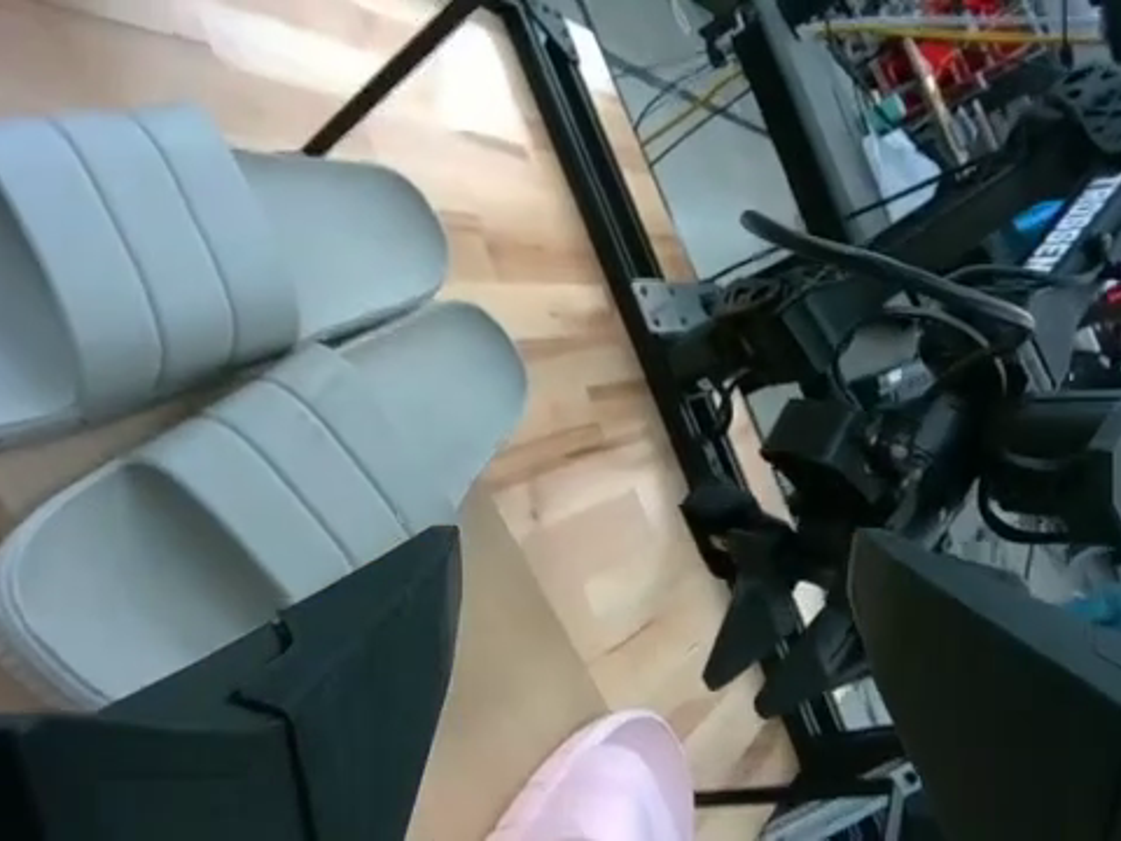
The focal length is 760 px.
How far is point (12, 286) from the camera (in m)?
0.226
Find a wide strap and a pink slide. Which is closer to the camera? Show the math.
Wide strap: pixel (124, 188), depth ≈ 23.9 cm
Pink slide: pixel (608, 793), depth ≈ 37.6 cm
Comparison: 23.9 < 37.6
Closer to the camera: wide strap
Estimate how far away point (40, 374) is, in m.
0.222
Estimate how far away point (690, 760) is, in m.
0.544
